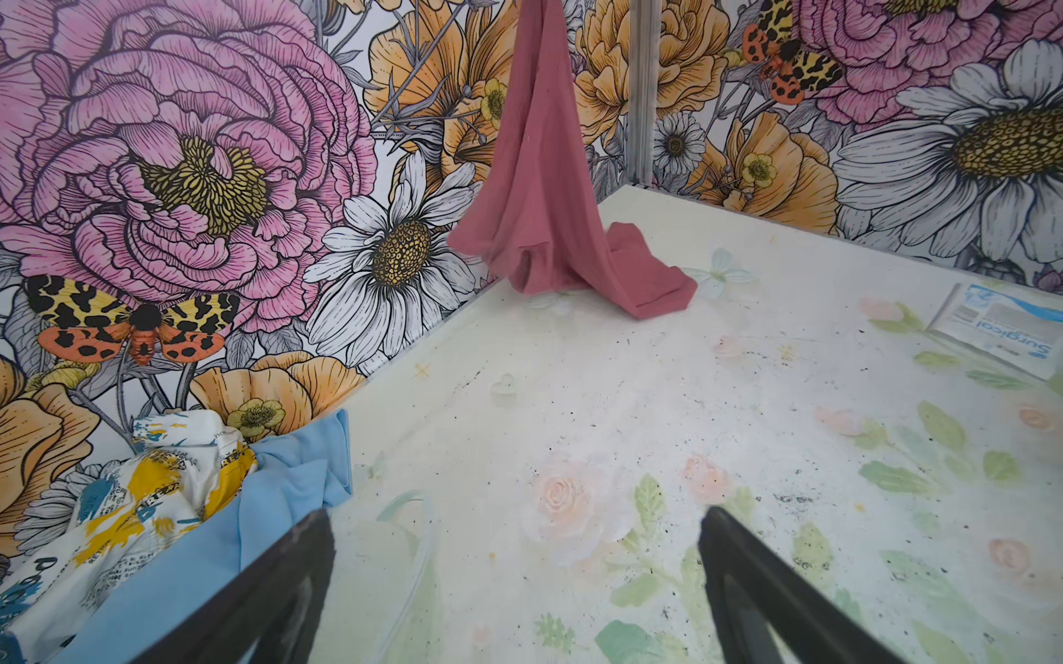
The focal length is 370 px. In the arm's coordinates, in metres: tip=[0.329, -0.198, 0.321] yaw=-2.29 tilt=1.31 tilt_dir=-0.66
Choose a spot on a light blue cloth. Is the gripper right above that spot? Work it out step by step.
Light blue cloth: pixel (300, 480)
Spot straight below the gripper: below the image
Offset right in the image ≈ -0.303 m
Offset up in the image ≈ 0.168 m
Image right, in the arm's axes = (cos(yaw), sin(yaw)) = (cos(-2.29), sin(-2.29)) = (-0.659, -0.752)
Image up, in the arm's axes = (-sin(yaw), cos(yaw)) = (0.752, -0.659)
Move = offset right · image right + offset up · image up = -0.303 · (-0.659, -0.752) + 0.168 · (0.752, -0.659) = (0.326, 0.117) m
Goal = tip + move = (0.329, -0.198) + (0.326, 0.117) = (0.655, -0.081) m
Length of the move = √(0.326² + 0.117²) = 0.346 m
Lined up (within 0.02 m)? 0.346 ≥ 0.02, so no
